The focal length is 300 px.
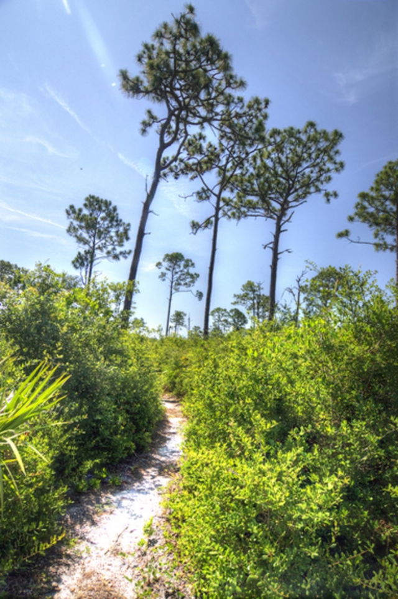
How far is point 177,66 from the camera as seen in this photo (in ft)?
37.0

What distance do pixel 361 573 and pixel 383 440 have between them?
941mm

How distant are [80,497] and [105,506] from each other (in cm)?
32

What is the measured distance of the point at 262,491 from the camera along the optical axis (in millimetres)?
1862

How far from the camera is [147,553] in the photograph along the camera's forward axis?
8.37 ft

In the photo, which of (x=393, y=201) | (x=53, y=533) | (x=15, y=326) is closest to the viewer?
(x=53, y=533)

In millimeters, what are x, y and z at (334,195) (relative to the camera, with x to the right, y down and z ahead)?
(7339, -5609, 15938)

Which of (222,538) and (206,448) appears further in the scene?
(206,448)

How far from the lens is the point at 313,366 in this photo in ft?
8.54

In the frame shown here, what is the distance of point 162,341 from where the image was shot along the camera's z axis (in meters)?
16.2

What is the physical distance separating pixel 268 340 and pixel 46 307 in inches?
133

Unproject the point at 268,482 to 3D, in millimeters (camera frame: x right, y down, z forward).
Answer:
(432, 1132, 1820)

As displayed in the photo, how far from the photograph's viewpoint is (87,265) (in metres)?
27.1

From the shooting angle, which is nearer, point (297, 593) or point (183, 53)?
point (297, 593)

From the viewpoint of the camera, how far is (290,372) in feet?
10.0

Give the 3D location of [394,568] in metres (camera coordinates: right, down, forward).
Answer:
(1.02, 1.40, 1.54)

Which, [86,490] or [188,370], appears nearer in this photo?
[86,490]

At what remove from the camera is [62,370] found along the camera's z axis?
427 cm

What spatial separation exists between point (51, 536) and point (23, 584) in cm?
43

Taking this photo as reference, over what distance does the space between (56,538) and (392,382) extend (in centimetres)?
305

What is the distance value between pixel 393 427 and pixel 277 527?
104 cm

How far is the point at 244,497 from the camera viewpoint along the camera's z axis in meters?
1.87

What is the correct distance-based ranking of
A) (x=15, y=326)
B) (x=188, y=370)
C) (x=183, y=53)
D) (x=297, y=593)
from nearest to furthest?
1. (x=297, y=593)
2. (x=15, y=326)
3. (x=188, y=370)
4. (x=183, y=53)
